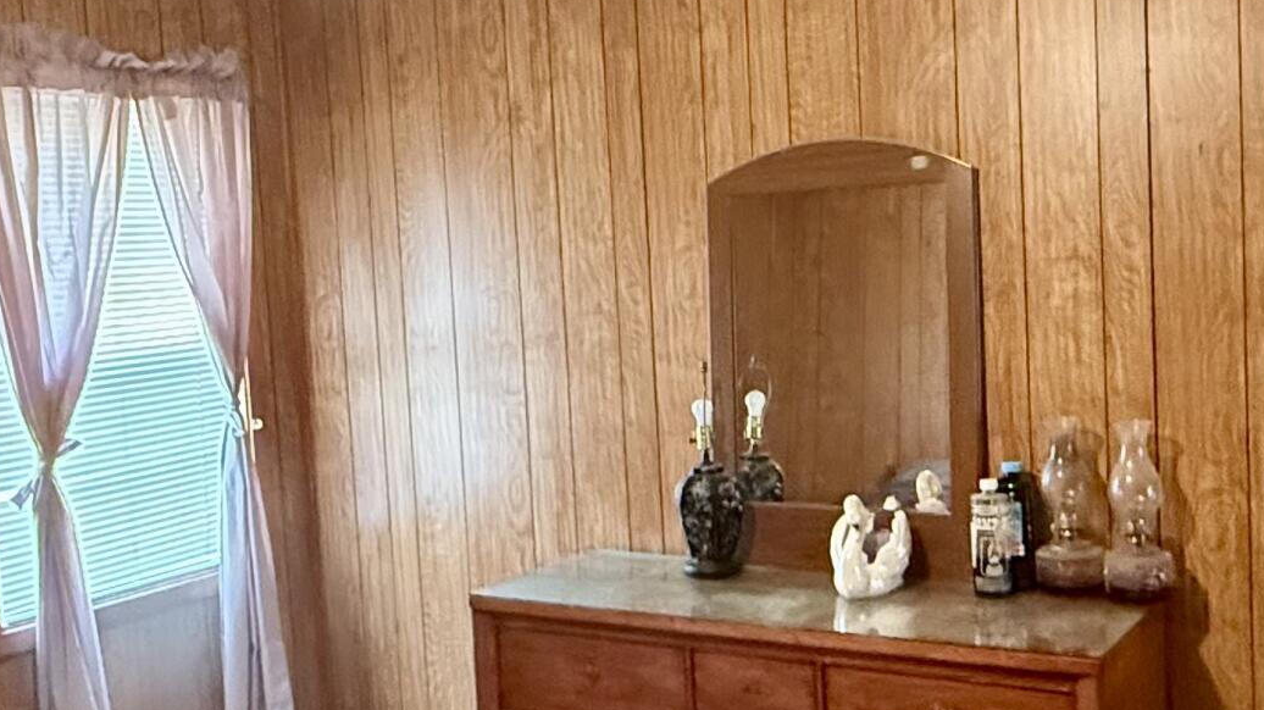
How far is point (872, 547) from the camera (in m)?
3.134
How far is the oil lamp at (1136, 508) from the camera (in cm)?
303.7
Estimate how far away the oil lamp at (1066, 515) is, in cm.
312.9
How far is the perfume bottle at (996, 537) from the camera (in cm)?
313.7
